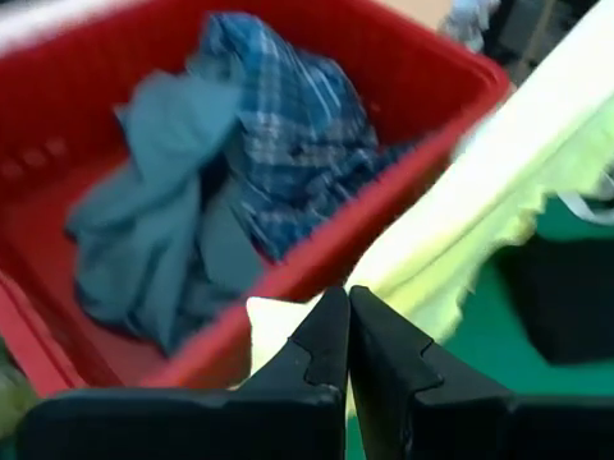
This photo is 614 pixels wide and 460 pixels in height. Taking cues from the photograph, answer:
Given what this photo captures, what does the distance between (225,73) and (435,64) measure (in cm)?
27.3

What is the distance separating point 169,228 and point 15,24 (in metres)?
0.69

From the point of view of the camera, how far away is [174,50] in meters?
0.59

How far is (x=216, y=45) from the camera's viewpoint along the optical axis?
0.56 meters

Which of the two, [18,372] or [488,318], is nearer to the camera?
[18,372]

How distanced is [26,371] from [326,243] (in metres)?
0.23

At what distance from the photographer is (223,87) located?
51.6 cm

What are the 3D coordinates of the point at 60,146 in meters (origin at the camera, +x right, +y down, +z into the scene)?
(-0.336, -0.114, 0.552)

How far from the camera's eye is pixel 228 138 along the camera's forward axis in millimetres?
510

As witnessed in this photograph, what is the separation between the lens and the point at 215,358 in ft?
0.95

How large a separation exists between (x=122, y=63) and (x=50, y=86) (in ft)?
0.32

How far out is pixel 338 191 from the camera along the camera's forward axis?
562mm

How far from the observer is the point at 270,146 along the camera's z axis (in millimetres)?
511

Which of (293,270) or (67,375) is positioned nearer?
(67,375)

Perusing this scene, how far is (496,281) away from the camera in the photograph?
1.859 feet

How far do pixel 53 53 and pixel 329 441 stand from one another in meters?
0.58

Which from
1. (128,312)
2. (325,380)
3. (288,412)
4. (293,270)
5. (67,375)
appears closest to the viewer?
(288,412)

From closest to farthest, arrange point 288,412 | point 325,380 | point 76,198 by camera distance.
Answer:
point 288,412
point 325,380
point 76,198

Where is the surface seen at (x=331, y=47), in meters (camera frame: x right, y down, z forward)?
(0.038, -0.282, 0.642)

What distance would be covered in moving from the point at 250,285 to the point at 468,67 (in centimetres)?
38.0

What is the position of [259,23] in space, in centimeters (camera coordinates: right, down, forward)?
(-6.3, -27.0, 53.9)

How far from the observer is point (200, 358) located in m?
0.28

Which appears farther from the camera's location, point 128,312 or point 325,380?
point 128,312
